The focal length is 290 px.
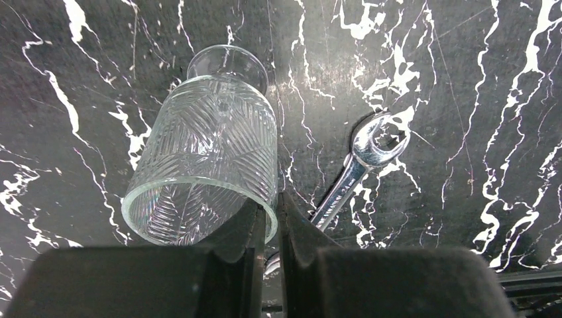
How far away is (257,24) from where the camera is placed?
193 millimetres

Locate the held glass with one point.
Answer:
(212, 146)

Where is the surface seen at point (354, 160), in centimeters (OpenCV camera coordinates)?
(6.9, -0.1, 25.3)

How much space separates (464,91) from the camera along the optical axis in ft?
0.740

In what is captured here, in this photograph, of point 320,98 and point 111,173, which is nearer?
point 320,98

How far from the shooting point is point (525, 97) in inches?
9.09

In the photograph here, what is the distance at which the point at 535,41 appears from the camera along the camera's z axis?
0.207 meters

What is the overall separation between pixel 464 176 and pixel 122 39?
0.313 meters

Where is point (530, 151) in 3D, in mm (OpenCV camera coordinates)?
(235, -10, 261)

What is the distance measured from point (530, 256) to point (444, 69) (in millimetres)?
292

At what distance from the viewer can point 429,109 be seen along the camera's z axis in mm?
233

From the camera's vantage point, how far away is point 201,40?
0.196 meters

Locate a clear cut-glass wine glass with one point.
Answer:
(205, 165)

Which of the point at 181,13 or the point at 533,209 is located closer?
the point at 181,13

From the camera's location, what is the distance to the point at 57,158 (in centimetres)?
24.1

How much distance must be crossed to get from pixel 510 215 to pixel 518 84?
0.513ft

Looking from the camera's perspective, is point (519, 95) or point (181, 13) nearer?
point (181, 13)

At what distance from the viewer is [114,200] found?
0.269m

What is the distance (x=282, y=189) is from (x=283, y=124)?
67mm
